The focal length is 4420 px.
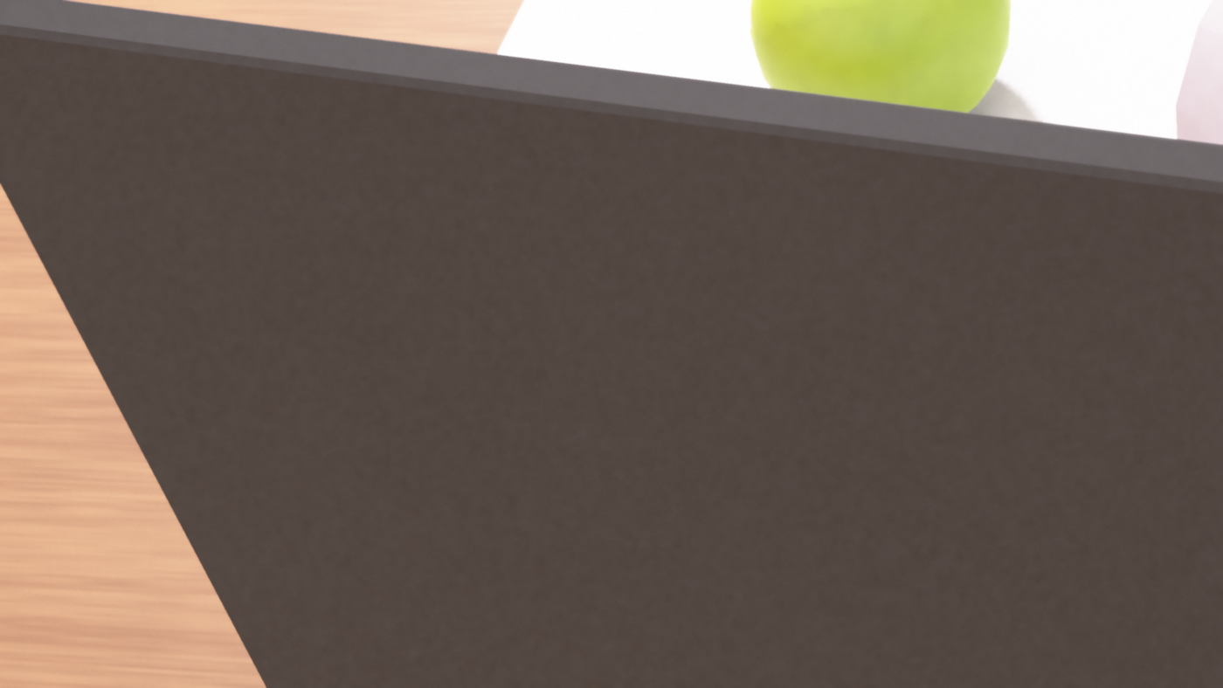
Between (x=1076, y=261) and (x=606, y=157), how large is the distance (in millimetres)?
67

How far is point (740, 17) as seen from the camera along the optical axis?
4.221ft

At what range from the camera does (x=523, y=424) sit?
65.1 centimetres

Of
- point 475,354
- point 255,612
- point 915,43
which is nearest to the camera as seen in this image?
point 475,354

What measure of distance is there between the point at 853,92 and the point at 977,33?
3.8 cm

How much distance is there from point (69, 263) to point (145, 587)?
53.7 centimetres

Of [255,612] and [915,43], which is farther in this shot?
[915,43]

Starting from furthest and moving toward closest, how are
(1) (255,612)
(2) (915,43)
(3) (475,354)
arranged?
(2) (915,43)
(1) (255,612)
(3) (475,354)

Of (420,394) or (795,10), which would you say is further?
(795,10)

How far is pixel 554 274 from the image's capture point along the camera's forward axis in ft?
2.028

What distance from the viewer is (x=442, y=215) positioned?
2.029ft

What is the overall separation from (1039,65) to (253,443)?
587 millimetres

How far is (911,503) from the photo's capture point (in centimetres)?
62.5

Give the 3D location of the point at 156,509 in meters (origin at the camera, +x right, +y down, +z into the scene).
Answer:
(-0.125, 0.046, 1.217)

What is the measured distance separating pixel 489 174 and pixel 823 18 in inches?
23.32

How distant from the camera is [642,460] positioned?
646 mm

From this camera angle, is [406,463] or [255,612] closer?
[406,463]

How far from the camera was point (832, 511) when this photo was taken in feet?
2.084

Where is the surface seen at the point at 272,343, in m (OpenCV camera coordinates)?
(-0.051, 0.000, 0.663)

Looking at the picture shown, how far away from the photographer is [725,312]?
0.608 meters

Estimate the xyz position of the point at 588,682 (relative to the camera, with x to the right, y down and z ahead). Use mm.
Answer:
(-4, 54, 702)

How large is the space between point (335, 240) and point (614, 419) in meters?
0.048

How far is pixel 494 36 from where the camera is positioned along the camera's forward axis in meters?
1.310
